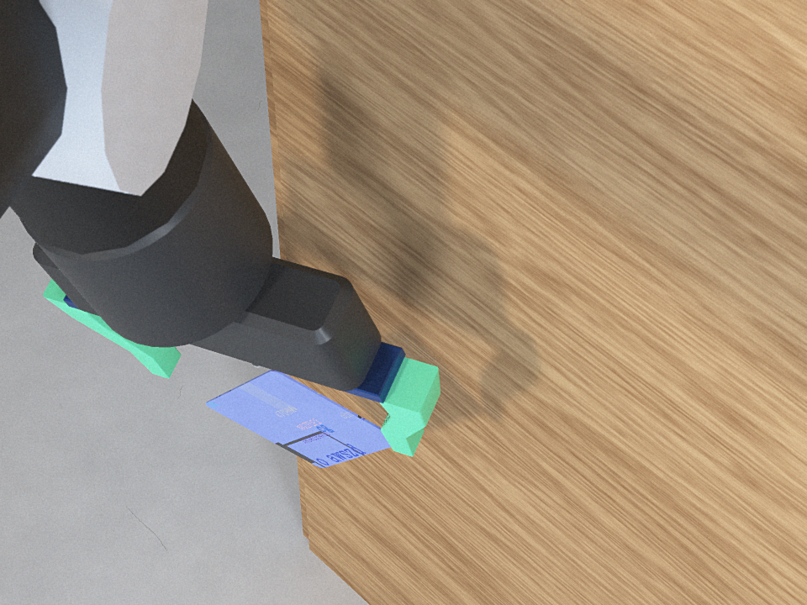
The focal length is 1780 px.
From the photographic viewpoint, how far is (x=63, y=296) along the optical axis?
620 mm

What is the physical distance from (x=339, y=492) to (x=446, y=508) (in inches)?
3.69

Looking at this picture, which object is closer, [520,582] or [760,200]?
[760,200]

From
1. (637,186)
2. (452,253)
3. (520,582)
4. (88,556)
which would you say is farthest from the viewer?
(88,556)

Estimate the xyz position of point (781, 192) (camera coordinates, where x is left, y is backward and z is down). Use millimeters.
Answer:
(-100, -471, -29)

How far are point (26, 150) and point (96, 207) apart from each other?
8.9cm

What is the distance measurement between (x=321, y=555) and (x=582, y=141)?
416mm

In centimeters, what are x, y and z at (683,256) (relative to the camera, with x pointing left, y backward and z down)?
(-8.2, -52.0, -1.3)

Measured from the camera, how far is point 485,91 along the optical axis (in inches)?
21.60

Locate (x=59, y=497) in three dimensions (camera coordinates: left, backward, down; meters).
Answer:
(0.178, -0.918, 0.101)

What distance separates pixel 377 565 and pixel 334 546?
0.037m

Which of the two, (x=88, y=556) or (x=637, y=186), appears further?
(x=88, y=556)

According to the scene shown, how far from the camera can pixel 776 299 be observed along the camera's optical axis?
1.634 feet

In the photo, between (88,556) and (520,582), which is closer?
(520,582)

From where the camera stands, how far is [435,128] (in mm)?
583

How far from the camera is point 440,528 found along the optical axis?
0.762m

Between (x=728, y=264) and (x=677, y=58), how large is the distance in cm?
6.6

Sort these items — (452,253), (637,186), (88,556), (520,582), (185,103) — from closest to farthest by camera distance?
1. (185,103)
2. (637,186)
3. (452,253)
4. (520,582)
5. (88,556)

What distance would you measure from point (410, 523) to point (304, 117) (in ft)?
0.713

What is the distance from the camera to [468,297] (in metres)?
0.629

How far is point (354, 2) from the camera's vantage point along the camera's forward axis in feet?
1.892

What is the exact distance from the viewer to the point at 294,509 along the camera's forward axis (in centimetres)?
91.4

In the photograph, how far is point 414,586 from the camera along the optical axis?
0.822 metres
